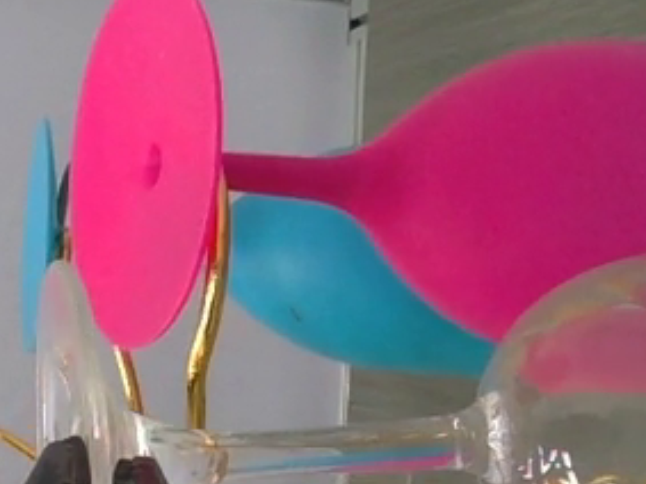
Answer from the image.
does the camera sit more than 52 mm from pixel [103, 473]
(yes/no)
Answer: Yes
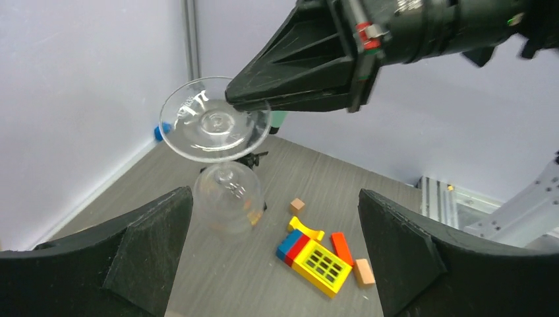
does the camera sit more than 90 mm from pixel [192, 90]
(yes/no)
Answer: Yes
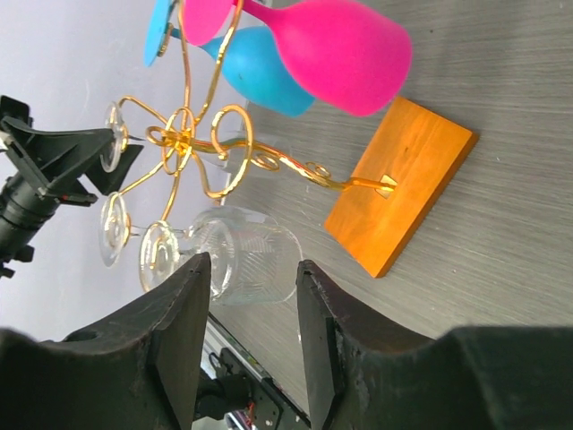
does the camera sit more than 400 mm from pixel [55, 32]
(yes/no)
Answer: Yes
